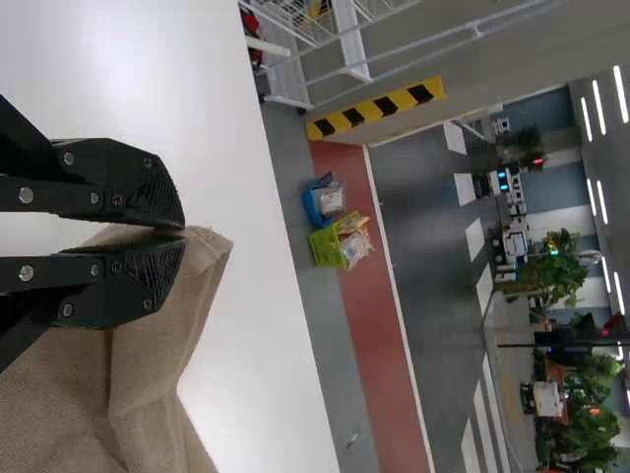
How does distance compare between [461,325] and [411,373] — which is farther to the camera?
[461,325]

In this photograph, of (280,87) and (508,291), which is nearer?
(280,87)

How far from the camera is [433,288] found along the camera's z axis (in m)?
4.09

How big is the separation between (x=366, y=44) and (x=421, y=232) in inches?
95.36

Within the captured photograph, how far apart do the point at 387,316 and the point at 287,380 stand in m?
2.53

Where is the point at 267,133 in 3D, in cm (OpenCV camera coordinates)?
(-23.7, -50.0, 194.8)

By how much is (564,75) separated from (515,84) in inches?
11.95

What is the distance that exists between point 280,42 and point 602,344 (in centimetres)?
610.9

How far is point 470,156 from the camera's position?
8059mm

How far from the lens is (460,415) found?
417.6cm

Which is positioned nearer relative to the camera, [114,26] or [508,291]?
[114,26]

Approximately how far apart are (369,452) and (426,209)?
109.32 inches

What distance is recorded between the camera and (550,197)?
13.10 meters

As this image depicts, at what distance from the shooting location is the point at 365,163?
304.0cm

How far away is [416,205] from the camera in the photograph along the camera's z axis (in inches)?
160.82

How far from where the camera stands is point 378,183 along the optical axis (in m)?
3.20

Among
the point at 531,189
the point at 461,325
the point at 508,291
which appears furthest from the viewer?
the point at 531,189

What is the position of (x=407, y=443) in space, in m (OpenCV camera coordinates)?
(0.680, 1.551, 2.817)

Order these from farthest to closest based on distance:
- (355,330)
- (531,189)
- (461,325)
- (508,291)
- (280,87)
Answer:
(531,189) → (508,291) → (461,325) → (355,330) → (280,87)

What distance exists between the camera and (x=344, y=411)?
2136 mm

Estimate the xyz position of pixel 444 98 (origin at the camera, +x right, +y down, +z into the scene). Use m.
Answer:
(0.680, -0.704, 2.013)

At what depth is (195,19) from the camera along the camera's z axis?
0.45 metres

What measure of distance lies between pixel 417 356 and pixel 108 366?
337.5 cm
